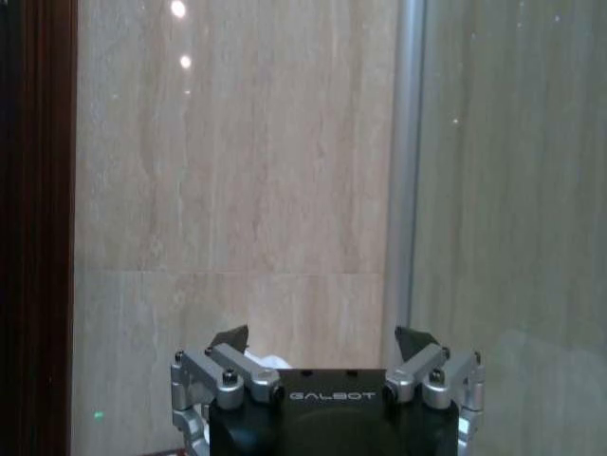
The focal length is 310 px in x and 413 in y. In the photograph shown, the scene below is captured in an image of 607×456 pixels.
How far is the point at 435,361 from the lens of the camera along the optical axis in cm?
14.5

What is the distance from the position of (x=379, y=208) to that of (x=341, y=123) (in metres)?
0.14

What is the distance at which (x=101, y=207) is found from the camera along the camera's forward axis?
0.42 metres

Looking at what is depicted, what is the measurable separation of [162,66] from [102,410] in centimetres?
37.9

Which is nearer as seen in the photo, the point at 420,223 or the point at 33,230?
the point at 33,230

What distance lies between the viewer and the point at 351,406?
0.391ft

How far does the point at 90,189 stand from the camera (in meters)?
0.42

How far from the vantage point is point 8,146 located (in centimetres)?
37.6

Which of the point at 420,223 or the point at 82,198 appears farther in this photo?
the point at 420,223

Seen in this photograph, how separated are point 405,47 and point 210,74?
0.34 meters

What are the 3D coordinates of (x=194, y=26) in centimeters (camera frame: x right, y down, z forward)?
(-16.8, -22.7, 45.4)

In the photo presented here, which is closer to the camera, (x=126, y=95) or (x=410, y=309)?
(x=126, y=95)

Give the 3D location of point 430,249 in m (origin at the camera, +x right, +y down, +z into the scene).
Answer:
(0.203, 0.023, 0.513)

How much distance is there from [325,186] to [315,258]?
94mm

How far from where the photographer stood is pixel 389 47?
562mm

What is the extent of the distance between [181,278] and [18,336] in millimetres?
196

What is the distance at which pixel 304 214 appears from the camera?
52.0 cm

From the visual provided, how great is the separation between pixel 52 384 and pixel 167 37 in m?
0.38

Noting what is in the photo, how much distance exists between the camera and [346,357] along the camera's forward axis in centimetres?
55.4

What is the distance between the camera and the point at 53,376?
395 millimetres

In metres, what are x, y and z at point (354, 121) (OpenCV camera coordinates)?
(0.081, -0.145, 0.544)
